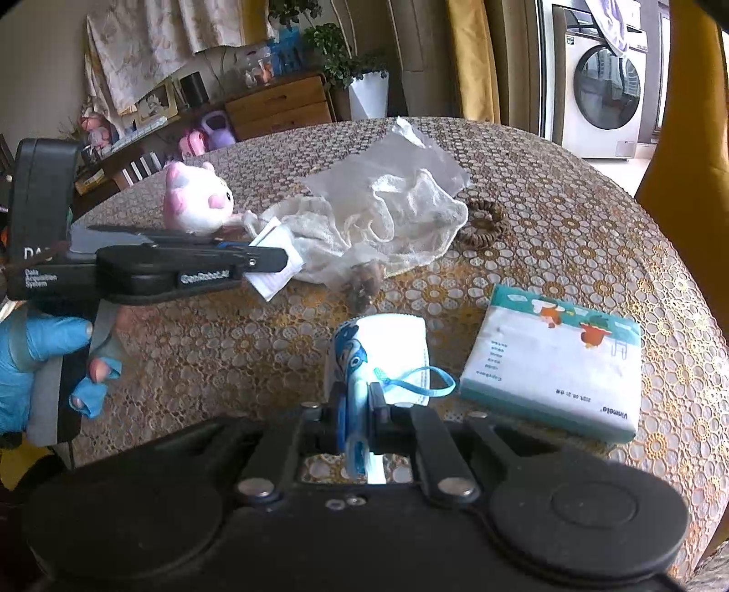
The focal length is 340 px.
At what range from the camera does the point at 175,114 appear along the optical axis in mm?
1585

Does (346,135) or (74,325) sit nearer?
(74,325)

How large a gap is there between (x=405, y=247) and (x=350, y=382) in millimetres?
192

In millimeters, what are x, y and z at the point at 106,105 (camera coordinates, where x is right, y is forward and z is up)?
(-1541, 1355, 1259)

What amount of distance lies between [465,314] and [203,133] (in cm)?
189.6

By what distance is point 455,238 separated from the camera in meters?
0.30

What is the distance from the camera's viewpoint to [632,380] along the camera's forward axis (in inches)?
6.00

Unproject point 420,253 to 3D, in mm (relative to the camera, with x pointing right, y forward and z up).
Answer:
(53, 280, 48)

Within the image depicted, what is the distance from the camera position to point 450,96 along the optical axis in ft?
4.56

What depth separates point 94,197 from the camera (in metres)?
1.63

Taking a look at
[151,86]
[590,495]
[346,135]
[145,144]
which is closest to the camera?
[590,495]

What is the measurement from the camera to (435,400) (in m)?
0.20

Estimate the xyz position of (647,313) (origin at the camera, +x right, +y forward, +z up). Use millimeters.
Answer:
(237, 202, -2)

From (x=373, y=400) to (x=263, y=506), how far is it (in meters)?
0.07

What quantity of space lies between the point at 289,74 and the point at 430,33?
31.25 inches

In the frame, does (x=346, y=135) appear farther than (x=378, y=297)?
Yes

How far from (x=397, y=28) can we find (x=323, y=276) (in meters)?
1.65

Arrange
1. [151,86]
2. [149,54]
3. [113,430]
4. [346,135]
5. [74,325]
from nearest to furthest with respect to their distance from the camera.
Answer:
[74,325], [113,430], [346,135], [149,54], [151,86]

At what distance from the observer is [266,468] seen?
0.202 ft

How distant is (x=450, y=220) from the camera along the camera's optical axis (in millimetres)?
277

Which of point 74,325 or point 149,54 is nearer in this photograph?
point 74,325

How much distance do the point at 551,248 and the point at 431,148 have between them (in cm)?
14.2

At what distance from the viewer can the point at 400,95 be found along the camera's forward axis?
1596 millimetres
